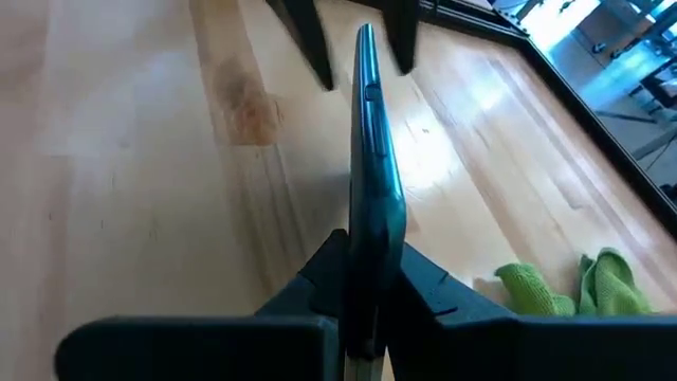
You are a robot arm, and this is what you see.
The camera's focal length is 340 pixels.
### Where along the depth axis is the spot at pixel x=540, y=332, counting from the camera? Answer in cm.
3.5 centimeters.

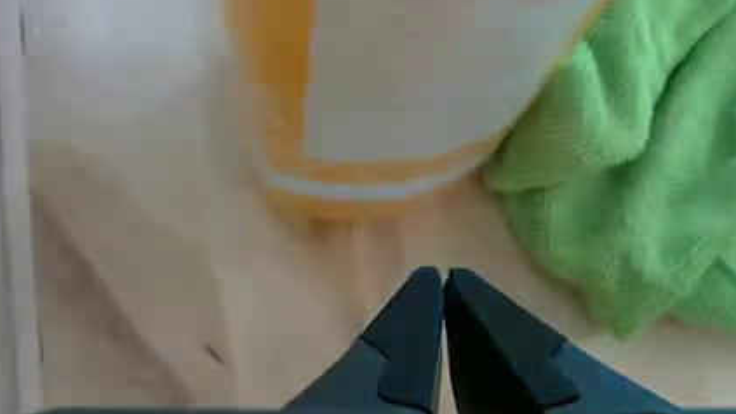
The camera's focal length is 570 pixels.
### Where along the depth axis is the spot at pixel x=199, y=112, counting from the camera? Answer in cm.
18.1 centimeters.

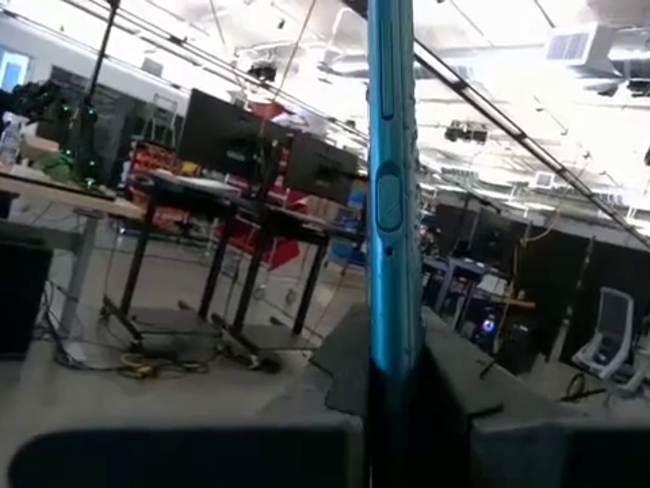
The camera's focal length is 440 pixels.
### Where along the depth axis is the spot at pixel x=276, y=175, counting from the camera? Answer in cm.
307.8 centimeters.

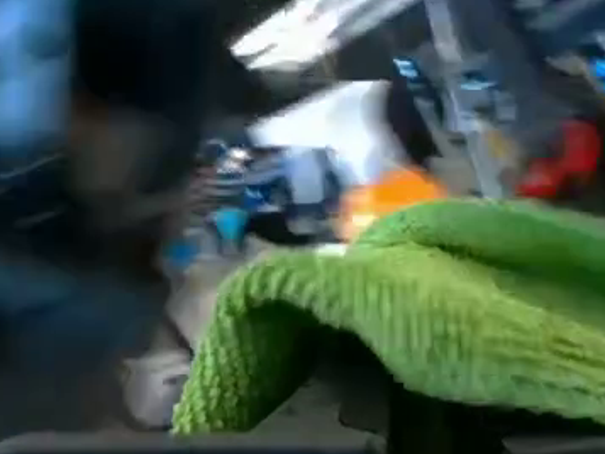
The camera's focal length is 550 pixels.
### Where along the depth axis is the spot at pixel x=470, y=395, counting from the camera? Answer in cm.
6.5 centimeters.

